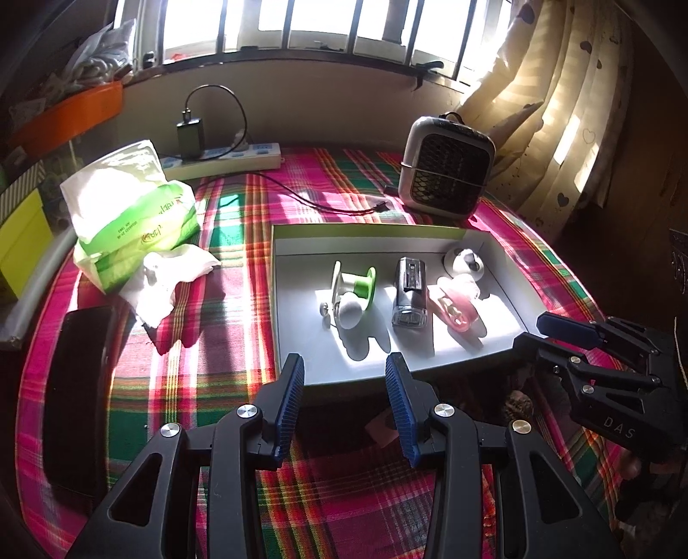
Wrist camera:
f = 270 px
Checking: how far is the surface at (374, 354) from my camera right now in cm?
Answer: 18.6 cm
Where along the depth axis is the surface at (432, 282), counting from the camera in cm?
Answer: 24.7 cm
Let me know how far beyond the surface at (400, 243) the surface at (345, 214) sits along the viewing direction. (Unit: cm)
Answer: 4.8 cm
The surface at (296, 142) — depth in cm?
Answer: 50.8 cm
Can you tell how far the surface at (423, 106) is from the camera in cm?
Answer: 50.2 cm
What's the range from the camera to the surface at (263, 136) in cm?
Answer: 48.6 cm
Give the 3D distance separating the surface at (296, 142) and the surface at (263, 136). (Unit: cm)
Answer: 7.7 cm
